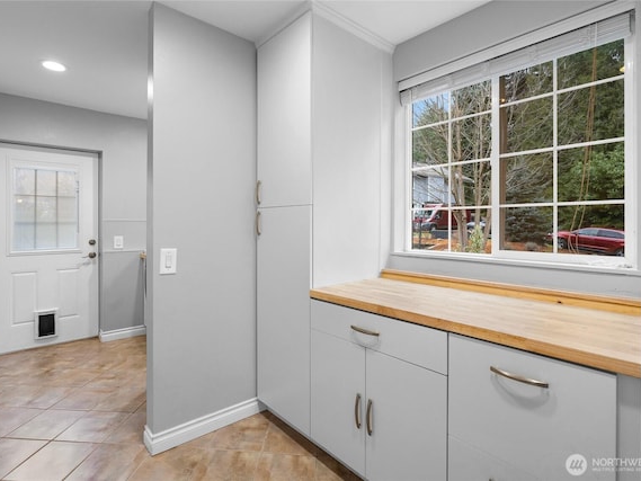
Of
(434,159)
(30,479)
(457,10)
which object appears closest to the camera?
(30,479)

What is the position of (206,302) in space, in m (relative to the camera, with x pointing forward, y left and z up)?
(2.06, 0.69, -0.37)

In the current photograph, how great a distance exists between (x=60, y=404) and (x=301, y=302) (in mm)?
1887

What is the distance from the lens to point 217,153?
6.87ft

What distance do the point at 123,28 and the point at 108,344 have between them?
2.95 metres

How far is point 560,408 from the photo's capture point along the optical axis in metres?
1.02

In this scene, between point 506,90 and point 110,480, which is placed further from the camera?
point 506,90

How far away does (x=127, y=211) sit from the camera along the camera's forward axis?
12.5 ft

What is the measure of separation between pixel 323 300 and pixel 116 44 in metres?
2.21

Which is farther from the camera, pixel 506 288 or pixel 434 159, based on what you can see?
pixel 434 159

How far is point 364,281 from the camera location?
7.10ft

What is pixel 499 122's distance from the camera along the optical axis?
199cm

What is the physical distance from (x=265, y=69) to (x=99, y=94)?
1977 millimetres

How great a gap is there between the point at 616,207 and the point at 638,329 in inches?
27.0

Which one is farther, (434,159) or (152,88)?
(434,159)

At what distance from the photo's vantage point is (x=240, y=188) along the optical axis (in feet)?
7.22

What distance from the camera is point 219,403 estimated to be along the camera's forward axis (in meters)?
2.11

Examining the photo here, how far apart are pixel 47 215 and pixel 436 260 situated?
147 inches

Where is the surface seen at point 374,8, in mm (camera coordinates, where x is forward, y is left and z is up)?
(1921, -296, 1280)

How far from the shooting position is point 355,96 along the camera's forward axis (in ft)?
6.91

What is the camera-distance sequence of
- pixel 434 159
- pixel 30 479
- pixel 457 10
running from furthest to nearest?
pixel 434 159
pixel 457 10
pixel 30 479

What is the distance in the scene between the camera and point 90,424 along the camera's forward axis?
2.10 metres

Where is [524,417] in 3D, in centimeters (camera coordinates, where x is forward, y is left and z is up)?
(109, -63, -55)
